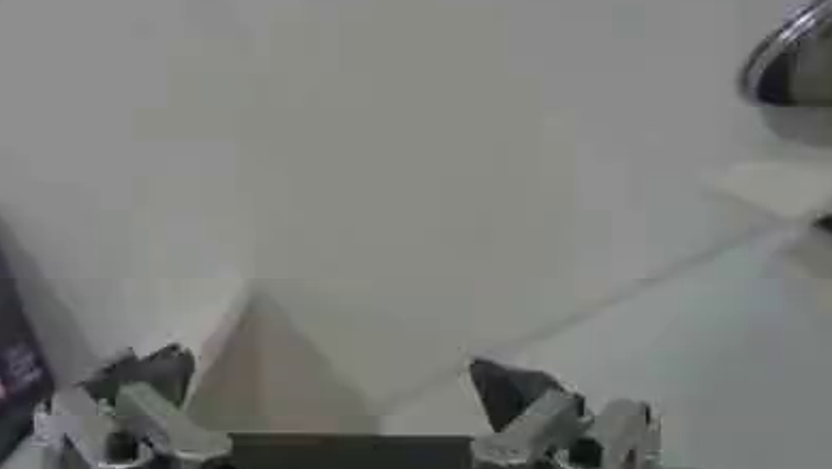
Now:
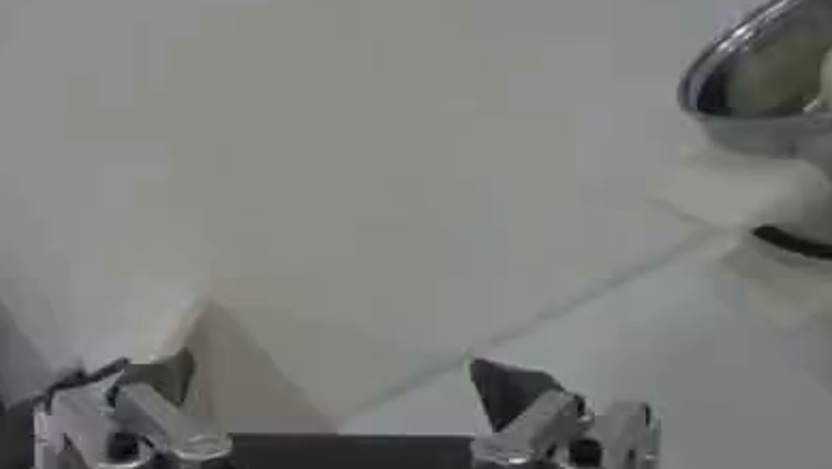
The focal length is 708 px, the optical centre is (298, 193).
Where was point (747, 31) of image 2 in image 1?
[810, 18]
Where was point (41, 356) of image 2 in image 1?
[93, 340]
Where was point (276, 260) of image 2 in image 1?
[322, 249]
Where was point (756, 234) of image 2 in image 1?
[819, 225]
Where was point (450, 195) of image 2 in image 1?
[497, 186]
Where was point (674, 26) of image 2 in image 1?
[730, 14]
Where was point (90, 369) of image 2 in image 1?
[140, 354]
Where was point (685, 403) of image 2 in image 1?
[739, 396]
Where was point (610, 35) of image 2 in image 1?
[663, 24]
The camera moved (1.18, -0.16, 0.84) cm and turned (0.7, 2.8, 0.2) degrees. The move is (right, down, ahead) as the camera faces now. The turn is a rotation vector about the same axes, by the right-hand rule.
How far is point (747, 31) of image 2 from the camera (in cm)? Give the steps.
In image 1: (810, 18)
Lens distortion: small
With the camera's turn undone = (810, 18) rotated by (-0.7, -2.8, -0.2) degrees = (757, 31)
Shift in x = 757 - 747 = 10 px
Pixels from centre = 757 - 298 = 459 px
Depth = (focal length * move right - pixels from centre * move ahead) / shift = (708 * 1.18 - 459 * 0.84) / 10 = (835.44 - 385.56) / 10 = 449.88 / 10 = 45.0 cm
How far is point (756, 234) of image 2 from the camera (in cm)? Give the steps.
In image 1: (819, 225)
Lens distortion: small
With the camera's turn undone = (819, 225) rotated by (-0.7, -2.8, -0.2) degrees = (768, 231)
Shift in x = 768 - 756 = 12 px
Pixels from centre = 768 - 298 = 470 px
Depth = (focal length * move right - pixels from centre * move ahead) / shift = (708 * 1.18 - 470 * 0.84) / 12 = (835.44 - 394.8) / 12 = 440.64 / 12 = 36.7 cm
